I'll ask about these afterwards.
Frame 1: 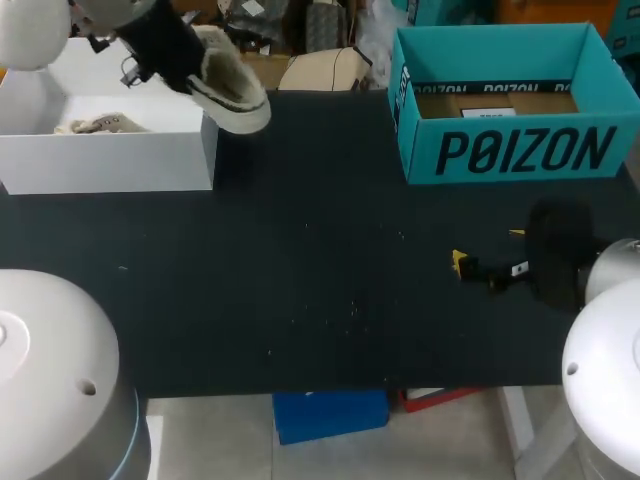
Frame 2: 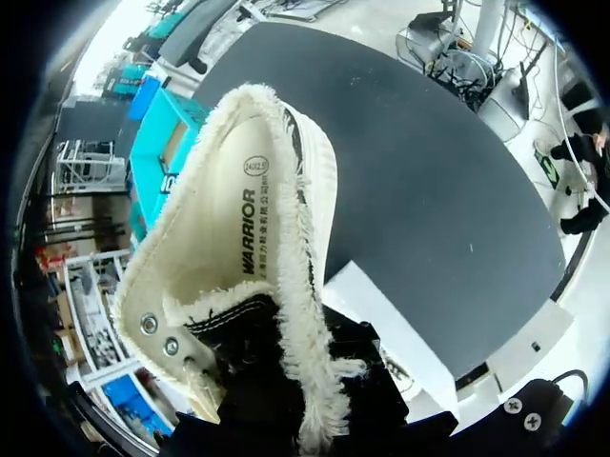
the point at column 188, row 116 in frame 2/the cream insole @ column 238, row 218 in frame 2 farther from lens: the point at column 188, row 116 in frame 2
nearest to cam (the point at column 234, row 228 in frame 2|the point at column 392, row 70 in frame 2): the point at column 234, row 228 in frame 2
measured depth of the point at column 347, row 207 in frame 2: 355mm
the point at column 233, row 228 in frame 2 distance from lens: 99mm
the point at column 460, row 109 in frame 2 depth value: 244mm
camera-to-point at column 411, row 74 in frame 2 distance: 270mm
